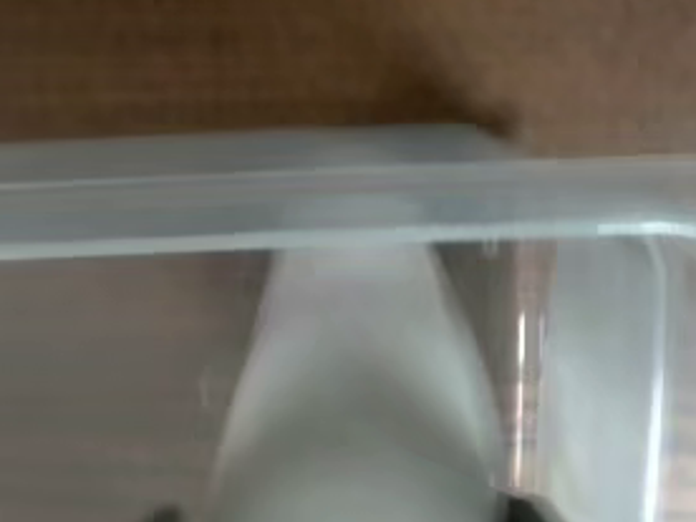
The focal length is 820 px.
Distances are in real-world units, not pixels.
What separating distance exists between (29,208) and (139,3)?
5.1cm

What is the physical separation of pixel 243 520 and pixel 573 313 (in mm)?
117

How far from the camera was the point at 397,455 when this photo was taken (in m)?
0.08

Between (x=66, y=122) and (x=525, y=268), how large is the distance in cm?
10.4

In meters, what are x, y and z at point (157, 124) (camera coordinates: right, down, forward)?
(-0.041, -0.029, 0.174)

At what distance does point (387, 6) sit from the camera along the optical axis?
0.17 m

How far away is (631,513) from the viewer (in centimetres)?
20.5

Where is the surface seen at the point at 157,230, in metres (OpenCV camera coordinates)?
(-0.042, -0.007, 0.177)

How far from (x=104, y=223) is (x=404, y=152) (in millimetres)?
67

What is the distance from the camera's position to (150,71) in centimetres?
17.1

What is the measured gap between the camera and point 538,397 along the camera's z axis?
0.631 feet

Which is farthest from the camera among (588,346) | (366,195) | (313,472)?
(588,346)

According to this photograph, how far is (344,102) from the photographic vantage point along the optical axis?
0.17m

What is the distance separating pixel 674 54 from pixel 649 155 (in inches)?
0.85

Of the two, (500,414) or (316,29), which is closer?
(316,29)

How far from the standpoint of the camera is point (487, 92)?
17.5cm

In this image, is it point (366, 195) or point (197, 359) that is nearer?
point (366, 195)

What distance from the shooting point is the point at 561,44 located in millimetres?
172

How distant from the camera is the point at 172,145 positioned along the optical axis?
0.17m

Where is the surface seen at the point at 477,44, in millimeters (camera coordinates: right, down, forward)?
(27, -45, 172)

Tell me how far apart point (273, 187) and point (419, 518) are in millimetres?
102

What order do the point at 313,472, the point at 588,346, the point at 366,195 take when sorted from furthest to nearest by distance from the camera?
the point at 588,346 → the point at 366,195 → the point at 313,472
